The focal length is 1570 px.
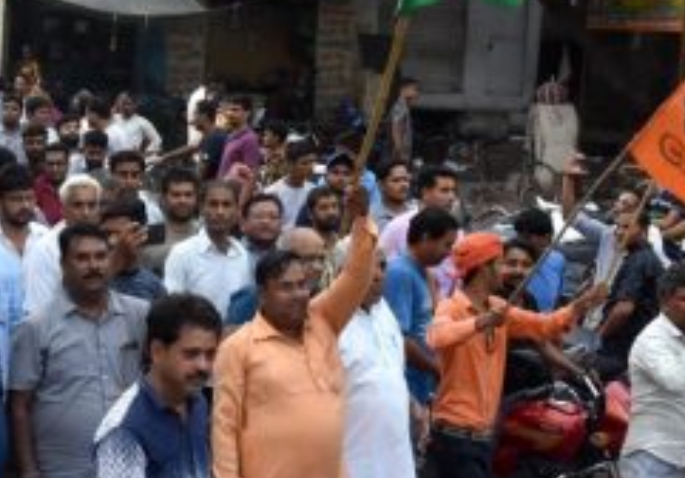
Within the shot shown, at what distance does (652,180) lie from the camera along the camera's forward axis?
651 centimetres

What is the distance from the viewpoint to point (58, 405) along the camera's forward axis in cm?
516

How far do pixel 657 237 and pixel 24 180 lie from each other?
373 cm

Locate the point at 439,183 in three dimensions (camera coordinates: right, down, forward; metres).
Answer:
(0.47, -0.27, 7.75)

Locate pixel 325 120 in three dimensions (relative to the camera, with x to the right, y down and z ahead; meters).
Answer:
(-0.22, -1.53, 20.38)

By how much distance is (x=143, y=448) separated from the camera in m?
3.99

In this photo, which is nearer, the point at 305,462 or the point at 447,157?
the point at 305,462

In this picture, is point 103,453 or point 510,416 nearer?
point 103,453

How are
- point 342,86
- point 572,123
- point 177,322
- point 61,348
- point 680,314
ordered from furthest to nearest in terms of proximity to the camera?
point 342,86 > point 572,123 > point 680,314 > point 61,348 > point 177,322

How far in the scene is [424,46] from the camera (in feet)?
68.7

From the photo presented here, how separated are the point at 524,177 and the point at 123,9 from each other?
18.9 ft

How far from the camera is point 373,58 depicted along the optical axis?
2076cm

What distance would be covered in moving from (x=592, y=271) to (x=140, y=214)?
4.33 meters

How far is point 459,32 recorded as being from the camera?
68.8 ft

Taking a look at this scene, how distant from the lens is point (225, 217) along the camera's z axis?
6.82 m

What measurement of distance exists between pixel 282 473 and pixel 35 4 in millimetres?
18669

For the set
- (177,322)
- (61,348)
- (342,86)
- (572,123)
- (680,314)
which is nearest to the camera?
(177,322)

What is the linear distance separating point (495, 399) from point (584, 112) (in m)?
15.3

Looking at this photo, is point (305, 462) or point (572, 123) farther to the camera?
point (572, 123)

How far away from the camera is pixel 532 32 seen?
2119 cm

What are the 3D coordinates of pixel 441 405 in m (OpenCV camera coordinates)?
(0.37, 0.63, 6.06)

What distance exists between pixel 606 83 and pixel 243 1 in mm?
4912

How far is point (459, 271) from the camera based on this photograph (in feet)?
20.0
